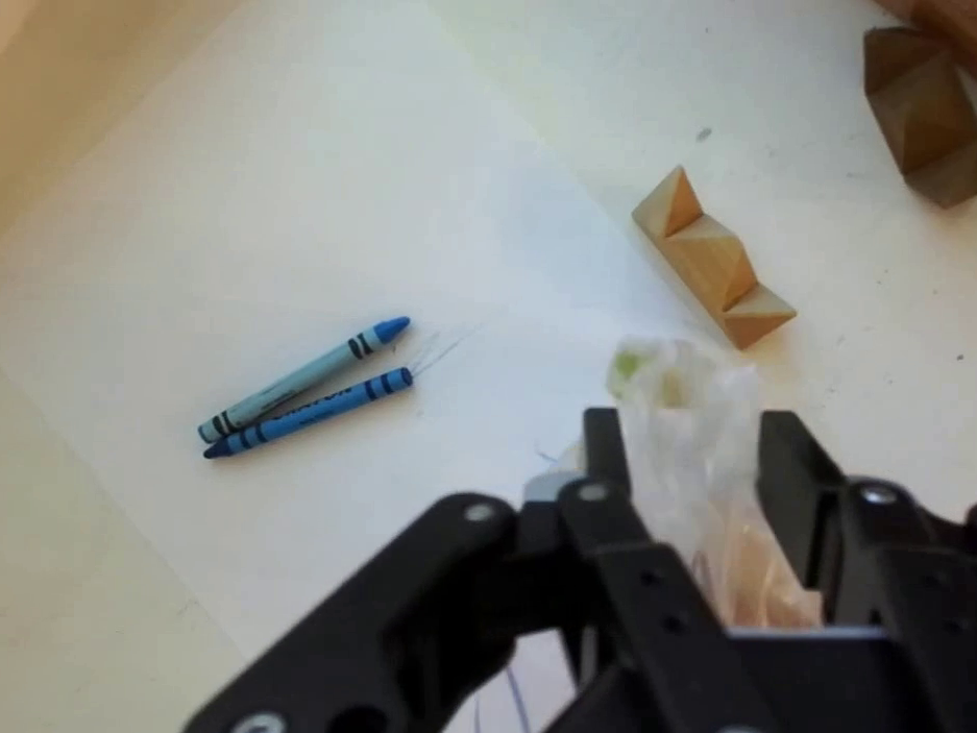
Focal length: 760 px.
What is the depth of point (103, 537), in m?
0.30
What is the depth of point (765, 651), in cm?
9.2
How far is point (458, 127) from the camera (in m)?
0.28
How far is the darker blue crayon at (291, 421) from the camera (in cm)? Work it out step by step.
Physical span ≈ 8.5 cm
Opposite edges: (206, 456), (411, 374)
Apparent span = √((411 - 206)² + (456 - 374)²) = 221 px
Depth = focal length · physical span / apparent span = 760 · 8.5 / 221 = 29.2 cm
